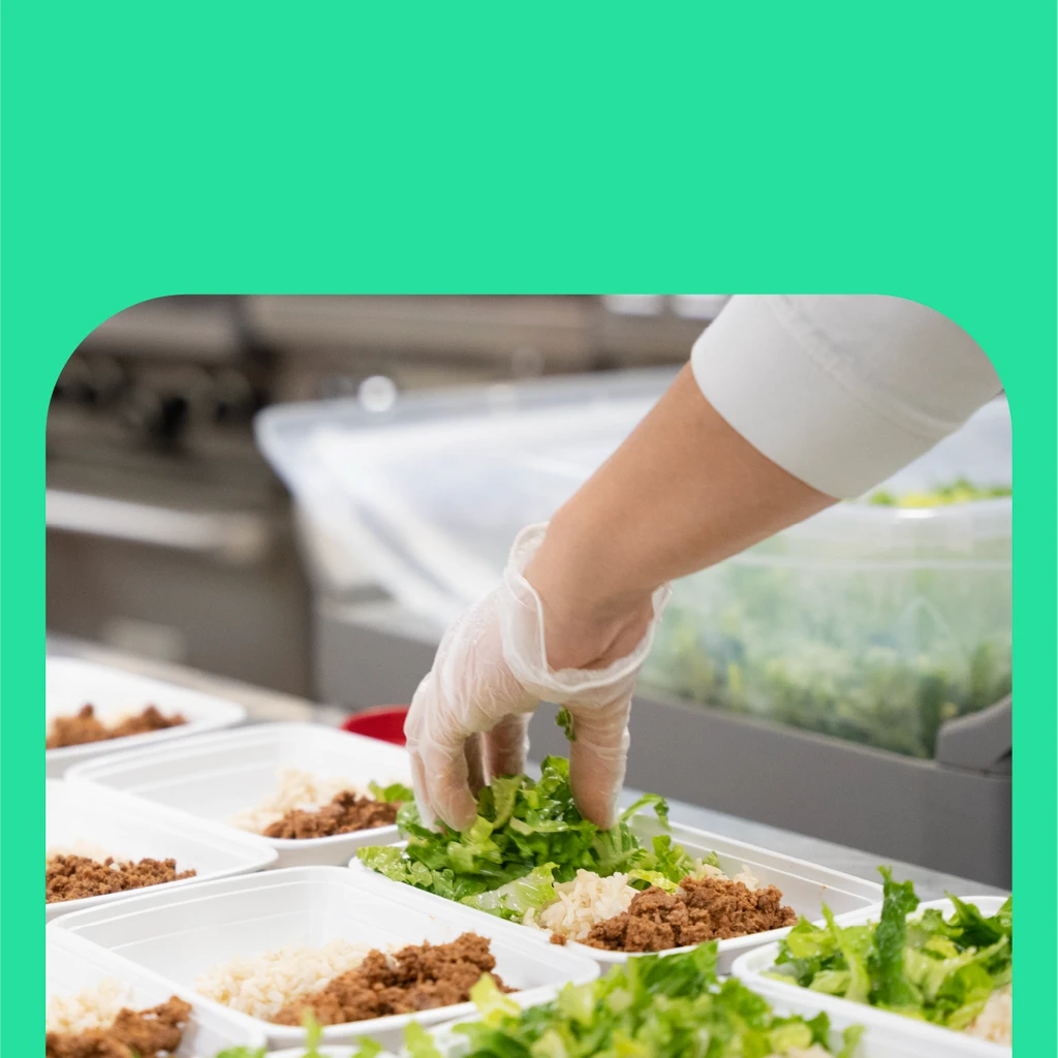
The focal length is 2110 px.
How big is the compartmented tray located at (311,922) along its longest side? Use meters. Leave out the unit.
Answer: 0.255
To pick up the clear plastic glove located at (505,698), how wide is it across? Use meters. Leave out the unit.
Answer: 0.113
How far is the shirt cuff located at (797,404) located from the compartmented tray located at (311,922)? Use meters. Leave out the unit.
Answer: 0.368
distance from camera to the clear plastic glove located at (505,698)? Use meters. Leave out the unit.
Answer: 0.978
